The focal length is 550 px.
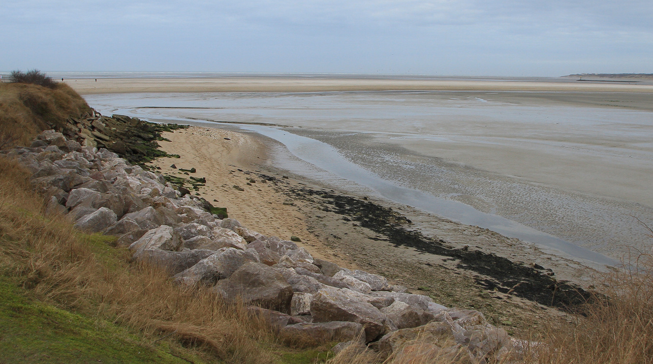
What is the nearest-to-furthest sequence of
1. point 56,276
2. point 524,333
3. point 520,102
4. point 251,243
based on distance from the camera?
point 56,276
point 524,333
point 251,243
point 520,102

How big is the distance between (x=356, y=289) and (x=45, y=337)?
4361 millimetres

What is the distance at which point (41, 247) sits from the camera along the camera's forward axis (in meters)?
5.99

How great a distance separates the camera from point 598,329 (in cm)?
461

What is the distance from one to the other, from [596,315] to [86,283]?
16.0ft

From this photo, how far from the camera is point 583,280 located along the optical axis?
9.95 metres

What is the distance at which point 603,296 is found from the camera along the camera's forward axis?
220 inches

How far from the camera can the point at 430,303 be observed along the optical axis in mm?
7552

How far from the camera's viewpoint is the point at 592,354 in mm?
4195

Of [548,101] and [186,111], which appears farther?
[548,101]

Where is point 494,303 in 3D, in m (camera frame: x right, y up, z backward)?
(2.83, -2.04, -8.97)

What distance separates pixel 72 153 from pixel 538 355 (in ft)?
43.2

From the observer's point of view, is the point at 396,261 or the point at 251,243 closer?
the point at 251,243

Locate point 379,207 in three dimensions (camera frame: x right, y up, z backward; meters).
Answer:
(1.50, -0.70, -15.12)

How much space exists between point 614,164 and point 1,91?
2163 centimetres

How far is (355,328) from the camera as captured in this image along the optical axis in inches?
225

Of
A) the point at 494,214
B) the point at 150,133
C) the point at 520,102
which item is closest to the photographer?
the point at 494,214

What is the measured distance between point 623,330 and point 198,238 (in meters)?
6.04

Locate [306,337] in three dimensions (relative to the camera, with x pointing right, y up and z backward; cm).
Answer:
(-20, -162, -573)

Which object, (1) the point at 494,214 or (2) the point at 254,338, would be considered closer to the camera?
(2) the point at 254,338

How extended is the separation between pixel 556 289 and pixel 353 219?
6981 mm

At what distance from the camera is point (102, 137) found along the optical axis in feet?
71.0

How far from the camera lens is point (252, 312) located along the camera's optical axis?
602 cm
